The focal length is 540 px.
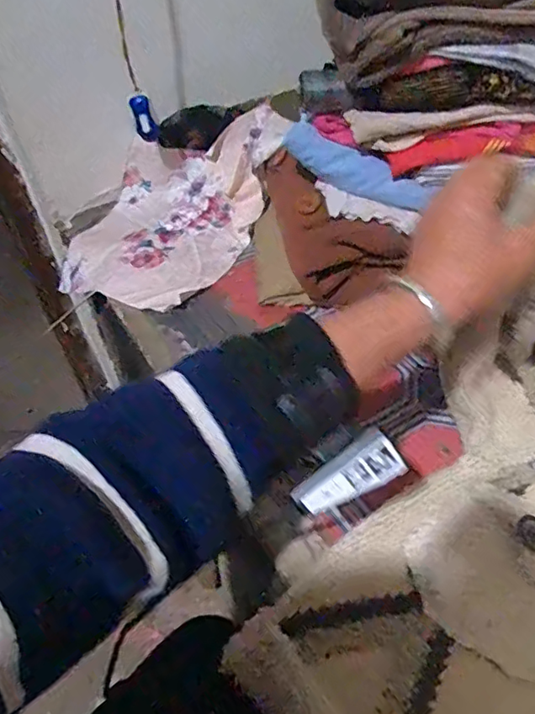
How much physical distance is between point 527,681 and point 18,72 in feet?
2.715

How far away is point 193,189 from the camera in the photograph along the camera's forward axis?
32.27 inches

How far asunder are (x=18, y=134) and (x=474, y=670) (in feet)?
2.791

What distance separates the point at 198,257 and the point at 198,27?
0.362m

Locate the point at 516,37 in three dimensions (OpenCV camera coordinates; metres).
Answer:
(0.225, -0.288, 0.472)

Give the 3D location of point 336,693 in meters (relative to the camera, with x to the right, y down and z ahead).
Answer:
(0.047, 0.229, 0.387)

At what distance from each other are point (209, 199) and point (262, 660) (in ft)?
2.036

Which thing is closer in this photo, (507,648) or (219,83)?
(507,648)

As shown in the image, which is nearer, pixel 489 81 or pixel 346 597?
pixel 346 597

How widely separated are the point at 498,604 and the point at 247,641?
18.6 cm

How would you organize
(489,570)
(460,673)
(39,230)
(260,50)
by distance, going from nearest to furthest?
(460,673)
(489,570)
(260,50)
(39,230)

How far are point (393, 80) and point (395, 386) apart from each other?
305mm

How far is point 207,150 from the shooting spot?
802mm

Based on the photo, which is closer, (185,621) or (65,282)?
(185,621)

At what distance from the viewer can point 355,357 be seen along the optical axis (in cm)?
32.7

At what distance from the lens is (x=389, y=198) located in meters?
0.581

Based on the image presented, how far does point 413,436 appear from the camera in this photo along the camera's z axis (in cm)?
53.4

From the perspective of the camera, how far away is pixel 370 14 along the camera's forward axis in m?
0.444

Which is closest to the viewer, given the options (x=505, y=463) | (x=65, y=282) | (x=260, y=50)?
(x=505, y=463)

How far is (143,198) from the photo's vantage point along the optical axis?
84.9 cm

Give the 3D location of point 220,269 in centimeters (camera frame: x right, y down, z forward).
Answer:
(-6.3, -11.9, 72.5)

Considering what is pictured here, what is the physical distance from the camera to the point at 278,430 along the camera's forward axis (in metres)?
0.335

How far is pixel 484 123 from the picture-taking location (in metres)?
0.547
